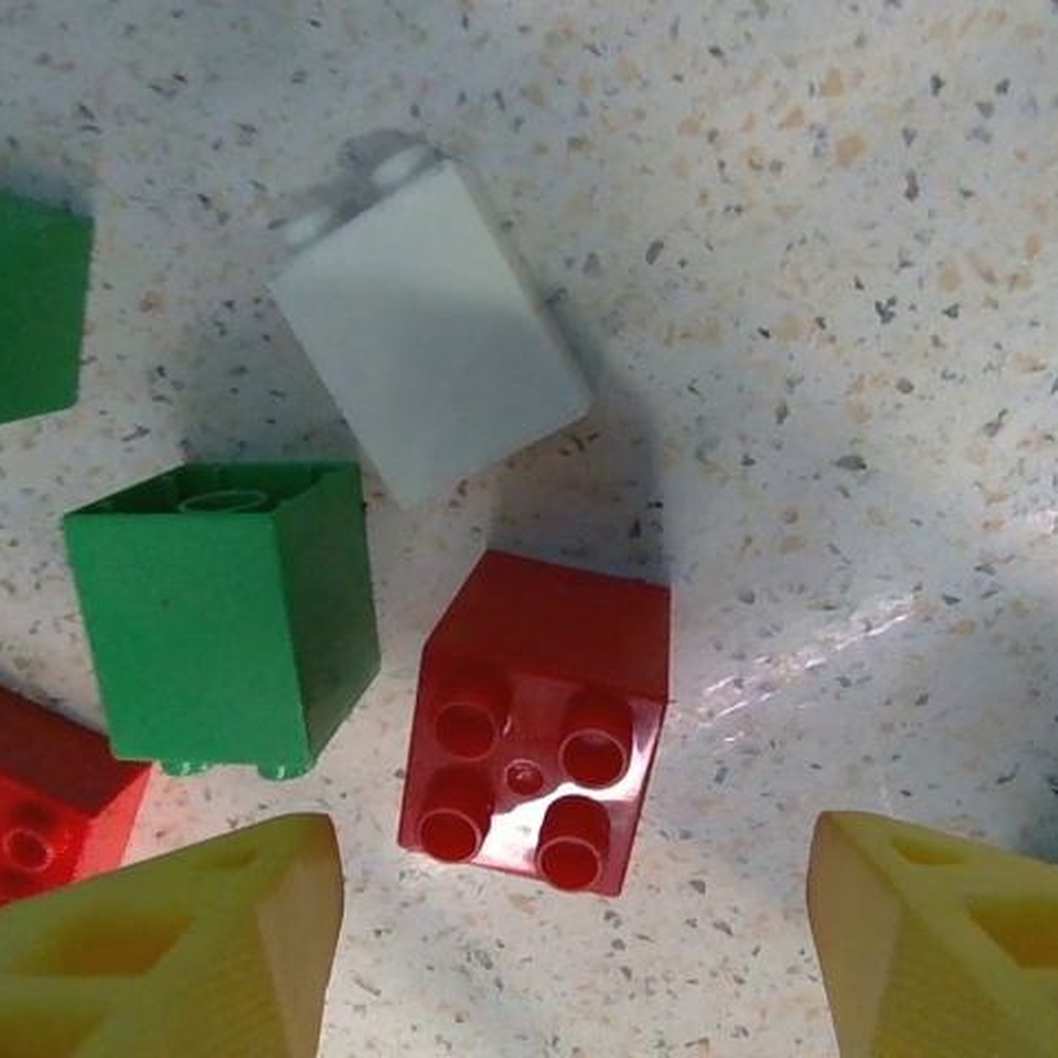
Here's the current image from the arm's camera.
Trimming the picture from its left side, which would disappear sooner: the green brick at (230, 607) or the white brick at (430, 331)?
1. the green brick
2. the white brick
1.
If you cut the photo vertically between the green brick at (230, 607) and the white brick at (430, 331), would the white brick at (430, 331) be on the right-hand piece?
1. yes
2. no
1.
